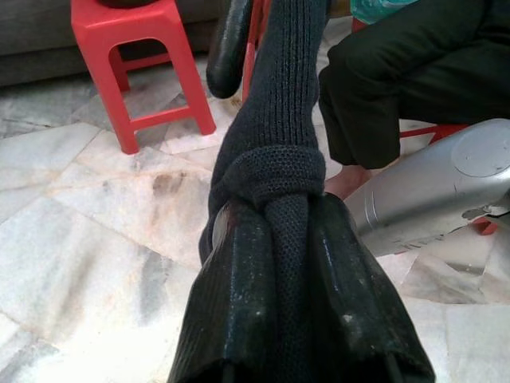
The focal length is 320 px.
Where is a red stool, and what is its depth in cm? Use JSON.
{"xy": [101, 28], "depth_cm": 84.8}
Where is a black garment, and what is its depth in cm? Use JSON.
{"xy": [431, 63], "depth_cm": 54.8}
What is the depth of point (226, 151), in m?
0.10
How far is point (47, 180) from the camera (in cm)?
107.5
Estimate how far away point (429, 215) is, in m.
0.31
